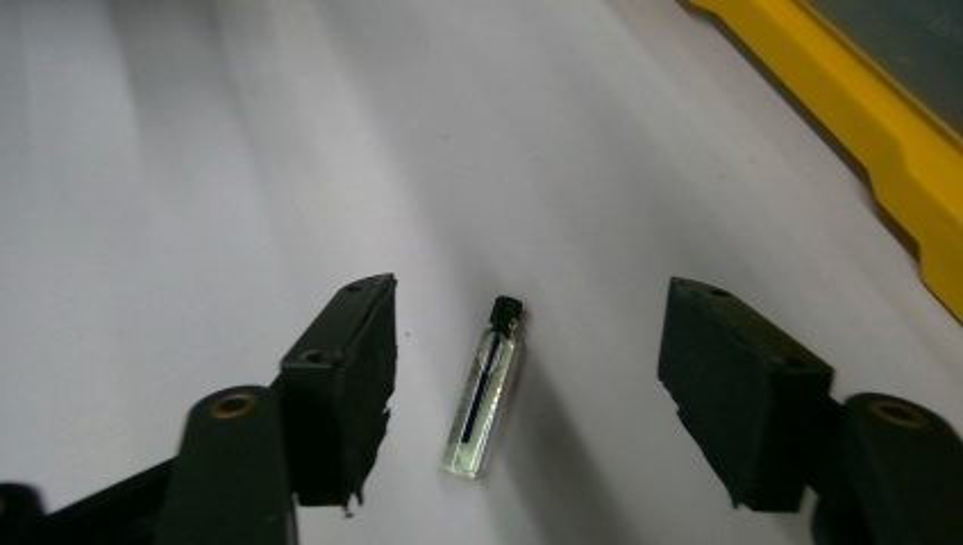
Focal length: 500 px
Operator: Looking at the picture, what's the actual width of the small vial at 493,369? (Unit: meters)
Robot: about 0.011m
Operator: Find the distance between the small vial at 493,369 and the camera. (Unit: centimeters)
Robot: about 14.1cm
